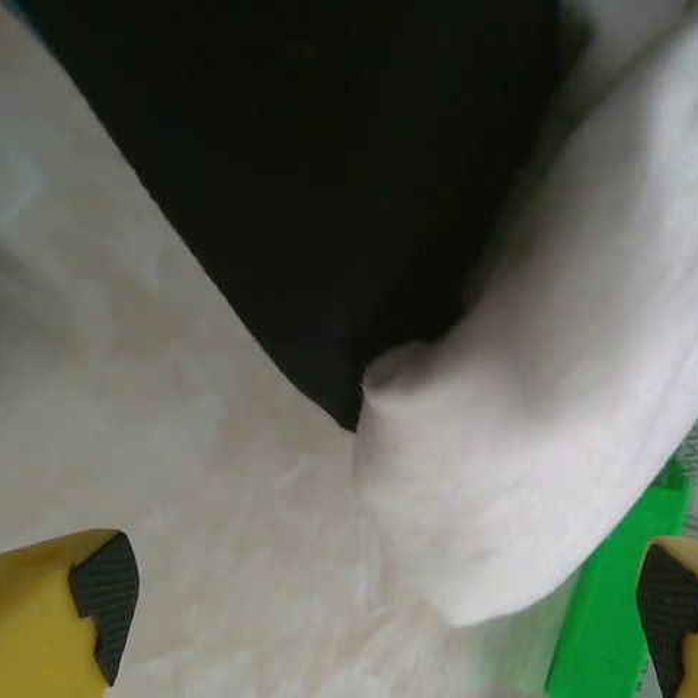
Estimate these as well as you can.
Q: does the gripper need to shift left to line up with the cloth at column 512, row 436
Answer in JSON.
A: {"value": false}
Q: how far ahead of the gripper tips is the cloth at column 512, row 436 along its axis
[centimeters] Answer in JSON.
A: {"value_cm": 2.3}
